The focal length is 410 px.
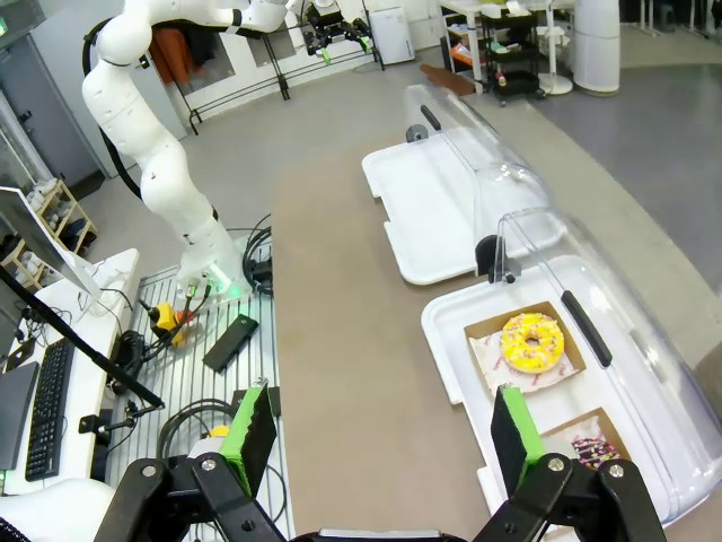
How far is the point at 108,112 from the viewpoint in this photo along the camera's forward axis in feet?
2.17

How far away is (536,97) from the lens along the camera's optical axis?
9.220 ft

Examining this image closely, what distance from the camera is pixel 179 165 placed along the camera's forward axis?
809 millimetres

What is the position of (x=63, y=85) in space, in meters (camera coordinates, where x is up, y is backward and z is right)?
(1.815, -2.779, -2.792)

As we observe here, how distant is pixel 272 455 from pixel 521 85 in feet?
10.01

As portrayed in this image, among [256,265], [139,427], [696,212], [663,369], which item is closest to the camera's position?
[663,369]

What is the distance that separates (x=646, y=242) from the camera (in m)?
1.69

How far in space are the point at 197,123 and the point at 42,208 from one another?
2003 mm

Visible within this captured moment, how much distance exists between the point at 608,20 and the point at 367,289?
3022 millimetres

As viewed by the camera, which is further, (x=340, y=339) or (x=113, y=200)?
(x=113, y=200)

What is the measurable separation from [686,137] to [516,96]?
140.0cm

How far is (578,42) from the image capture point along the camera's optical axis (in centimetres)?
248.9

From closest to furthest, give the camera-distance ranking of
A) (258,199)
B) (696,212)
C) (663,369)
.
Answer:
1. (663,369)
2. (696,212)
3. (258,199)

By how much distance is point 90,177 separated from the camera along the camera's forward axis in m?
3.52

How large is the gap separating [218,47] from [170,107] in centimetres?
77.4

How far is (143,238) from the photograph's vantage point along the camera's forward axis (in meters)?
2.61

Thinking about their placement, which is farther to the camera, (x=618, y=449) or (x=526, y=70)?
(x=526, y=70)

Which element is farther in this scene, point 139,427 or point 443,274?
point 139,427

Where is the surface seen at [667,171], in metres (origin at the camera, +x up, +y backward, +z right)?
(0.673, -1.978, 1.907)

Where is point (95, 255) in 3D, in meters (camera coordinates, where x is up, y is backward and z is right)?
(0.180, -2.683, -2.053)

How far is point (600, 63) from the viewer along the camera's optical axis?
97.58 inches

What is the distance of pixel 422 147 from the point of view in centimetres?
96.5

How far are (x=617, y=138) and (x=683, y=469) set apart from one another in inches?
104.20
